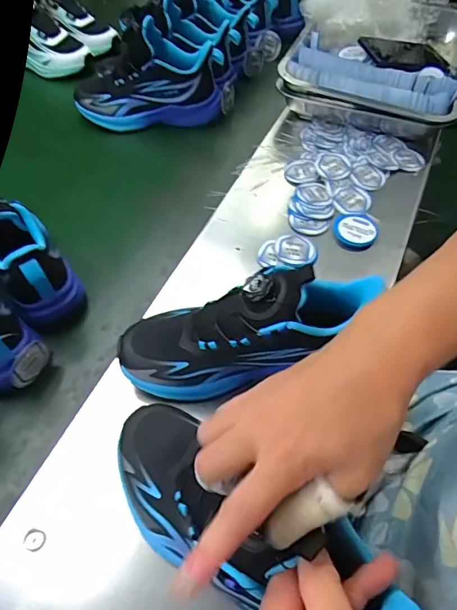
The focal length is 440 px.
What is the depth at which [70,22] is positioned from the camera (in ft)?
2.662

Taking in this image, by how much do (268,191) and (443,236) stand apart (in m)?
0.964

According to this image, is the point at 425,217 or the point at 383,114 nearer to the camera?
the point at 383,114

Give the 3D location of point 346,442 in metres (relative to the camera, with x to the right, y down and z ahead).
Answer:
(0.059, 0.069, 0.219)

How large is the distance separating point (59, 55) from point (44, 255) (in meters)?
0.528

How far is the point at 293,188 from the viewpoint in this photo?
0.588 m

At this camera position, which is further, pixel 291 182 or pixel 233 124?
pixel 233 124

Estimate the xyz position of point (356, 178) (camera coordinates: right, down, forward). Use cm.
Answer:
(17.3, -17.0, 59.1)

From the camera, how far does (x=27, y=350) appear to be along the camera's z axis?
419 millimetres

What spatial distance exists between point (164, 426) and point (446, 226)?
4.068 feet

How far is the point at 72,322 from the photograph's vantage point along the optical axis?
1.668 feet

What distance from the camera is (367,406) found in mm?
220

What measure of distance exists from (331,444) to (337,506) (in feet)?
0.114

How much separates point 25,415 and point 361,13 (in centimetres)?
73.5

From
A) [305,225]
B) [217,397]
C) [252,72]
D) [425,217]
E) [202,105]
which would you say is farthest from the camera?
[425,217]

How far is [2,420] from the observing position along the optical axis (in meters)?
0.446

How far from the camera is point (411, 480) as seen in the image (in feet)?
1.110

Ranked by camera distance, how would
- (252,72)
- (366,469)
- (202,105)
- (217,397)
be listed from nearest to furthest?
(366,469) → (217,397) → (202,105) → (252,72)

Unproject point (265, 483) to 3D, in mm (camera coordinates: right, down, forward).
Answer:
(19, 91, 223)

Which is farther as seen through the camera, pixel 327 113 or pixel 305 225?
pixel 327 113

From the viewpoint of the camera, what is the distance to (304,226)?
544 millimetres

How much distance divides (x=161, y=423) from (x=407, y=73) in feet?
1.997

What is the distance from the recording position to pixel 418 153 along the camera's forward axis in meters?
0.621
